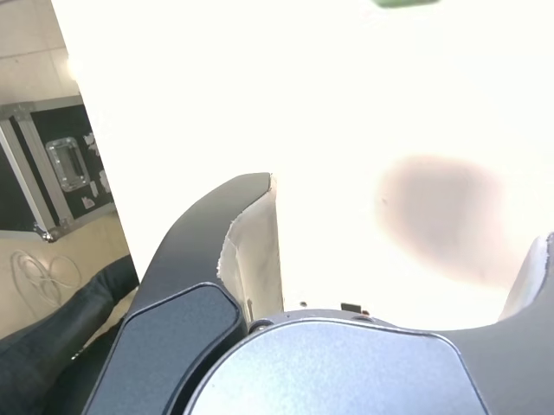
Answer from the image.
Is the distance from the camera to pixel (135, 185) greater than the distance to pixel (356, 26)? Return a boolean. true
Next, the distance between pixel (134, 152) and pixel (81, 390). approx. 89.4 centimeters
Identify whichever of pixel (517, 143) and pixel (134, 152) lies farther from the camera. pixel (134, 152)
